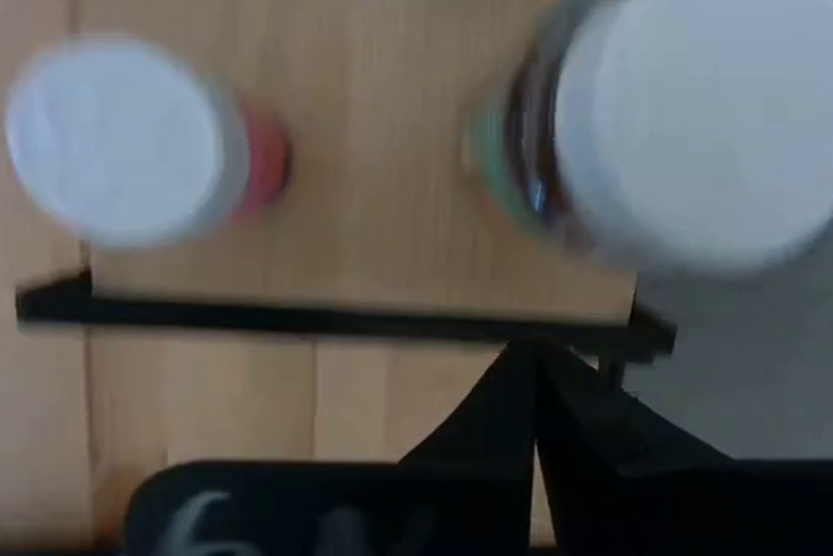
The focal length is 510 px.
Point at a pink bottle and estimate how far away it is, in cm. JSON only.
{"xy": [121, 137], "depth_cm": 10.2}
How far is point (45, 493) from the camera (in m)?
0.328
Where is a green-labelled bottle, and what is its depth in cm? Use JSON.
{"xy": [715, 121], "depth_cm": 8.6}
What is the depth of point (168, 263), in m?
0.179
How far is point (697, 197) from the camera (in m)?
0.089
